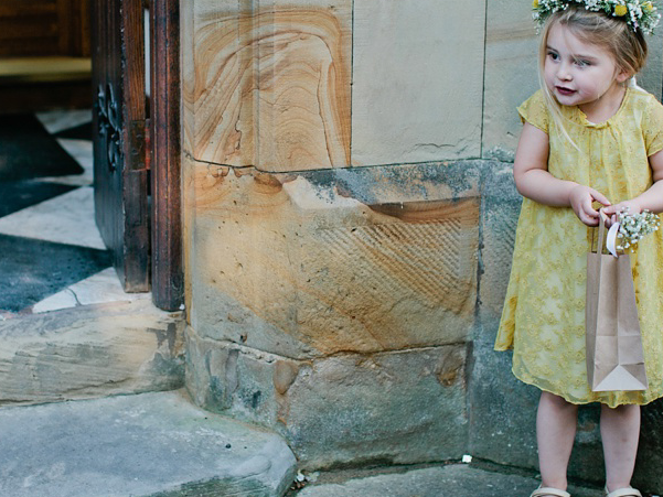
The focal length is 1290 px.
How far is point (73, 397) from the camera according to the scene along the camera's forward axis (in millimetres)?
3322

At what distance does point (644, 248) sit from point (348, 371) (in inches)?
31.9

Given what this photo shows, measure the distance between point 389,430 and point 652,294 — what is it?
31.5 inches

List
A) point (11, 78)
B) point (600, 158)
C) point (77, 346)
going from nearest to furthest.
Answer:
point (600, 158) → point (77, 346) → point (11, 78)

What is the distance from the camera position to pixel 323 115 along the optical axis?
3013 mm

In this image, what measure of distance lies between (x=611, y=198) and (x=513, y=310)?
1.25 feet

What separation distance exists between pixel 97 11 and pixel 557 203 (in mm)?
1691

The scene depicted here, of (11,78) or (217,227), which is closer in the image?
(217,227)

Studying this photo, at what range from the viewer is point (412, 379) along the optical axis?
3.27 m

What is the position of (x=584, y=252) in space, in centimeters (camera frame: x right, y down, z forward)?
(55, 1, 283)

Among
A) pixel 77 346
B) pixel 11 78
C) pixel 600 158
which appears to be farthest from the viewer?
pixel 11 78

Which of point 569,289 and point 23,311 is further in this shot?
point 23,311

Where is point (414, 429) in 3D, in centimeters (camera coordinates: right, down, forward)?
(21, 46, 332)

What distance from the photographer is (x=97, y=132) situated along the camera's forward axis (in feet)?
12.8

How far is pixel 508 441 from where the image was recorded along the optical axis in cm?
332

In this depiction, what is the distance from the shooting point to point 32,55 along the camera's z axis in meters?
6.03

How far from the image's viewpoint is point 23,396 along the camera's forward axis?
129 inches

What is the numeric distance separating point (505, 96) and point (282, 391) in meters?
0.91

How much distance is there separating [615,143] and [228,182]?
3.02ft

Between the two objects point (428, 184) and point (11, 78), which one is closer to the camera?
point (428, 184)

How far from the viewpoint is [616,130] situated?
277cm

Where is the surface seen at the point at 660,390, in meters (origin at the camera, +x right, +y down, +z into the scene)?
(0.73, 0.31, 2.89)

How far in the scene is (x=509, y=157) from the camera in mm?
3138
